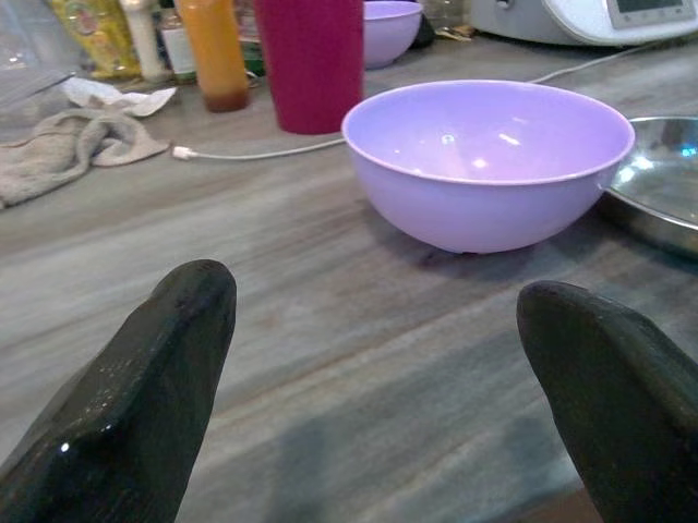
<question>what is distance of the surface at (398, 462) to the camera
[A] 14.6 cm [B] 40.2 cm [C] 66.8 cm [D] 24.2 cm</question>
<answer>[A] 14.6 cm</answer>
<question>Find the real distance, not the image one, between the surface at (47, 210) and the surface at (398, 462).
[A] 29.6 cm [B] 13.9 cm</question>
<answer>[A] 29.6 cm</answer>
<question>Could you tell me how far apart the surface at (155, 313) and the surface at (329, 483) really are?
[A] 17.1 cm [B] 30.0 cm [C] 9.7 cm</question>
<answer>[C] 9.7 cm</answer>
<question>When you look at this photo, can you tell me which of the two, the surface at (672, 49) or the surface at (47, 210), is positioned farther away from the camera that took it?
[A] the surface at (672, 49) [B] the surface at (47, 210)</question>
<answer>[A] the surface at (672, 49)</answer>
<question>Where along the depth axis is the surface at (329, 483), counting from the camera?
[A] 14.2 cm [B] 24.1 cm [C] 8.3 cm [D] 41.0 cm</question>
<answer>[A] 14.2 cm</answer>
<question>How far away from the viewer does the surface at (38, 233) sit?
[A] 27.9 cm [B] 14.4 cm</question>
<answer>[A] 27.9 cm</answer>
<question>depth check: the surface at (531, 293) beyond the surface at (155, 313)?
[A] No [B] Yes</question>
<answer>[B] Yes</answer>
